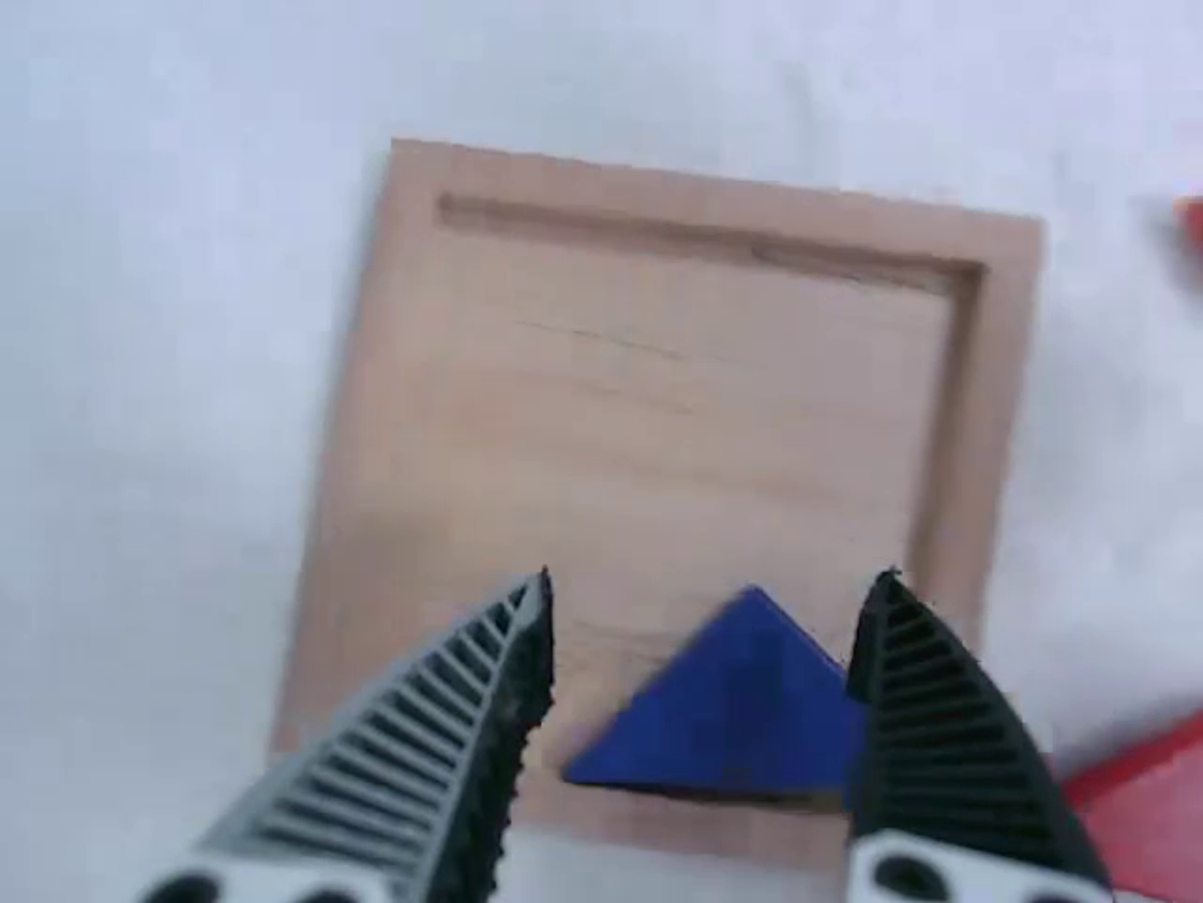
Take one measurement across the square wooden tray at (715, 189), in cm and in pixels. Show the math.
Actual size ≈ 12.4 cm
Edge pixels: (322, 456), (988, 572)
Apparent size = √((988 − 322)² + (572 − 456)²) = 676 px
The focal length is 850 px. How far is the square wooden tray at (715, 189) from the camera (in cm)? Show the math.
Distance = focal length × actual size / apparent size = 850 × 12.4 / 676 = 15.6 cm
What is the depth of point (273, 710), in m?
0.15
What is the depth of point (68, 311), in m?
0.16
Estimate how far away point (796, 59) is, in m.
0.16
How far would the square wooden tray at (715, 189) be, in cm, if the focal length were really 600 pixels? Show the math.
Distance = focal length × actual size / apparent size = 600 × 12.4 / 676 = 11.0 cm
